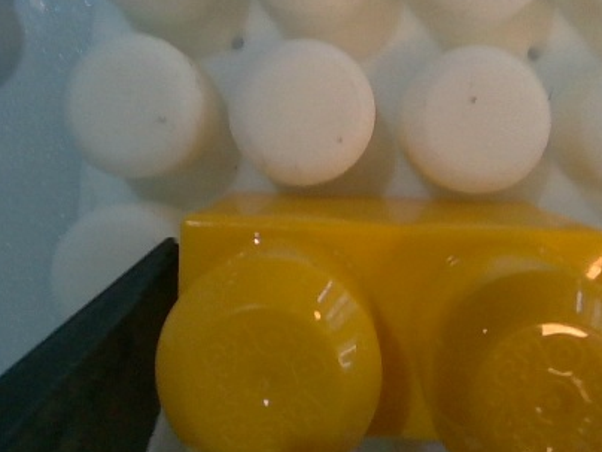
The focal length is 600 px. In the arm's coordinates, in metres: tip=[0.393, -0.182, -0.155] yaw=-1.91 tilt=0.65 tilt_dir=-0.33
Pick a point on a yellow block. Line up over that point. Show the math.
Yellow block: at (403, 351)
Spot straight below the gripper: (371, 269)
Gap right in the picture ≈ 0.002 m
Gap up in the picture ≈ -0.009 m
Picture right, in the arm's axes = (cos(yaw), sin(yaw)) = (cos(-1.91), sin(-1.91)) = (-0.333, -0.943)
Picture up, in the arm's axes = (-sin(yaw), cos(yaw)) = (0.943, -0.333)
Move = gap right × picture right + gap up × picture up = 0.002 × (-0.333, -0.943) + (-0.009) × (0.943, -0.333) = (-0.009, 0.001) m
New position = tip + move = (0.393, -0.182) + (-0.009, 0.001) = (0.384, -0.181) m
Distance to move = √((-0.009)² + 0.001²) = 0.009 m
Already lined up (within 0.02 m)? 0.009 < 0.02, so yes
